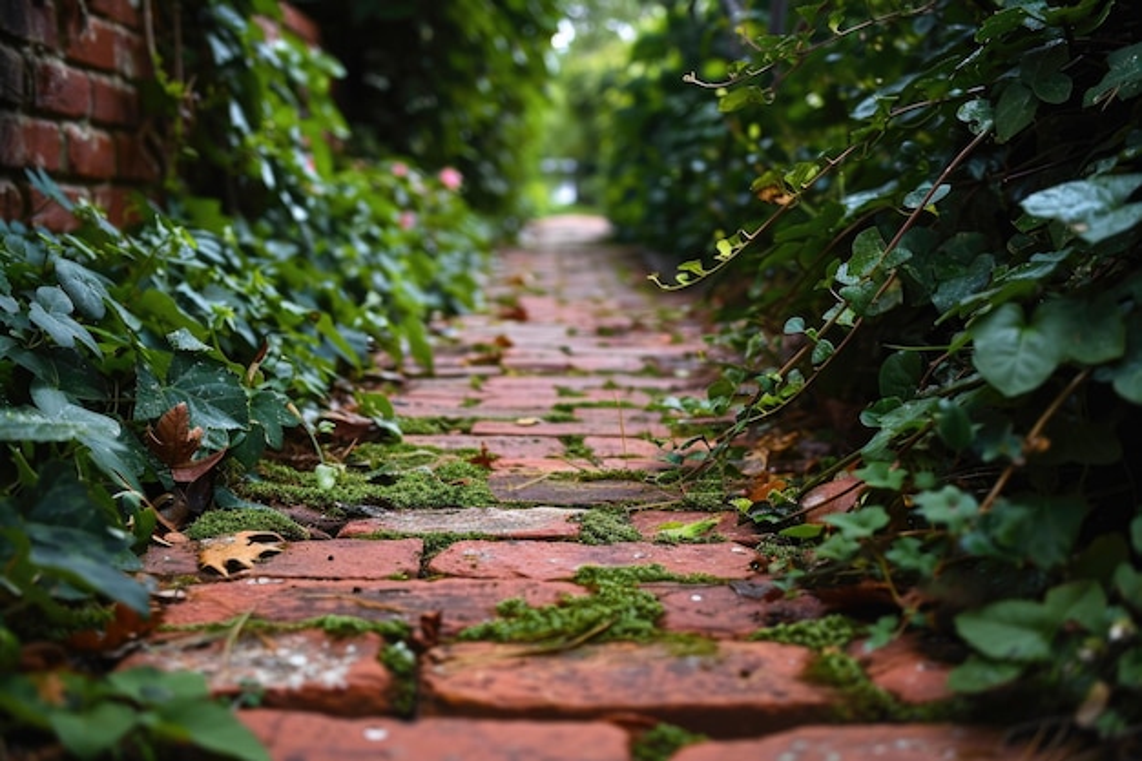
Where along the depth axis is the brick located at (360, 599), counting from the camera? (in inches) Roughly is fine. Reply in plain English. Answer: Seen from the camera, the brick located at (360, 599) lies at a depth of 32 inches.
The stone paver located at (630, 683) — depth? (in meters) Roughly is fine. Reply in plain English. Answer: The stone paver located at (630, 683) sits 0.72 meters from the camera.
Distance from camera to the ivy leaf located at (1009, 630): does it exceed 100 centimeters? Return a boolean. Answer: False
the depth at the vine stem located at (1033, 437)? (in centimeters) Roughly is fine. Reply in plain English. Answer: Looking through the camera, the vine stem located at (1033, 437) is about 74 centimeters away.
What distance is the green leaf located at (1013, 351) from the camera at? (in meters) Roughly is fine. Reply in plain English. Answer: The green leaf located at (1013, 351) is at a depth of 0.74 meters.
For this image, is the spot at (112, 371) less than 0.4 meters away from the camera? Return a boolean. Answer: False
